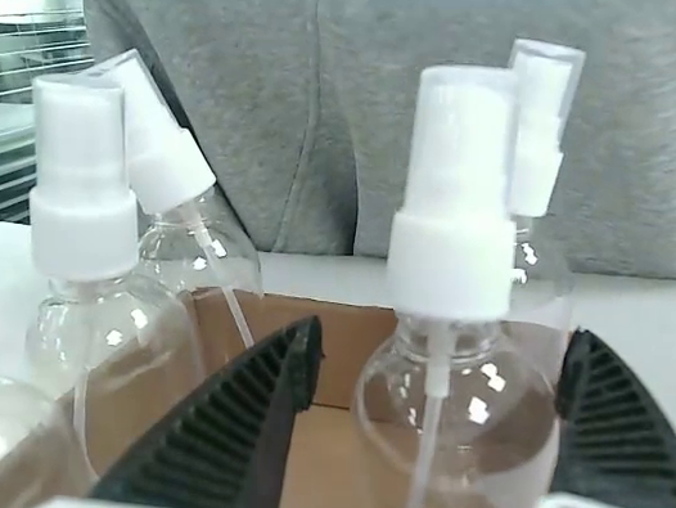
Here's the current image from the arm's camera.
point (161, 100) depth from viewpoint: 168 mm.
extra depth of point (577, 266) over point (166, 432): 200 mm.
point (152, 30) depth (from camera): 306 mm.
point (640, 434) z-depth: 89 mm.
point (170, 254) distance from viewpoint: 178 mm.
viewer distance to point (387, 135): 269 mm.
direct distance point (640, 434)–point (387, 135): 200 mm.
